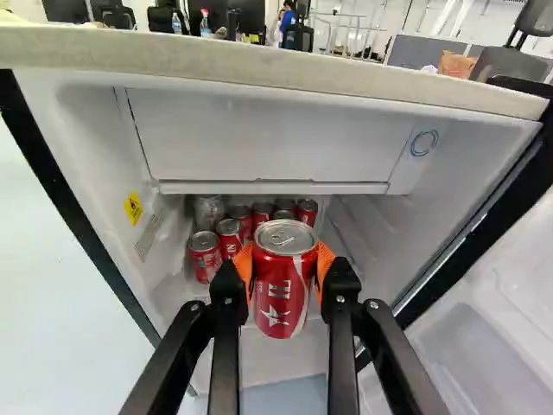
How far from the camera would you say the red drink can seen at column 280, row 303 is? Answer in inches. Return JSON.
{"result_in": 7.1}
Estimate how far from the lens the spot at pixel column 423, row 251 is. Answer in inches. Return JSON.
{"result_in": 12.8}
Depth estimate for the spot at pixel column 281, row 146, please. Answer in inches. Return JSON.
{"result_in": 9.8}
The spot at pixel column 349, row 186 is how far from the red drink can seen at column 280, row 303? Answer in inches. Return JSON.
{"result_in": 8.2}
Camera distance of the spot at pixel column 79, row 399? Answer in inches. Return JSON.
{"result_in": 20.9}
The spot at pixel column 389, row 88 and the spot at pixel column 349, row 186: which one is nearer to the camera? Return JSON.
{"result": "spot at pixel column 389, row 88"}
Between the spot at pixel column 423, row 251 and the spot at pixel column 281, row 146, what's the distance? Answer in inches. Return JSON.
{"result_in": 10.8}
